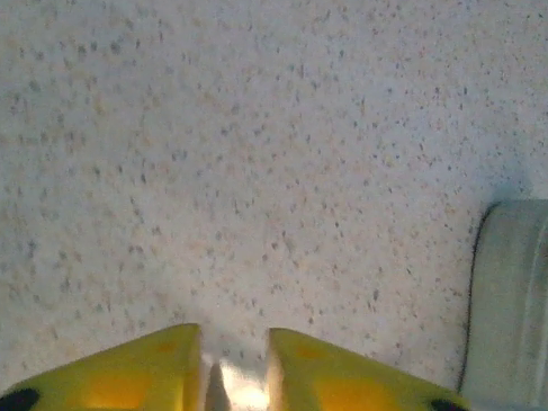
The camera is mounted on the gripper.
For alignment with the shoe located at (532, 337), the direction of travel is right.
For the fingertips to be even with the shoe located at (532, 337), the arm must advance 9.1 centimetres.
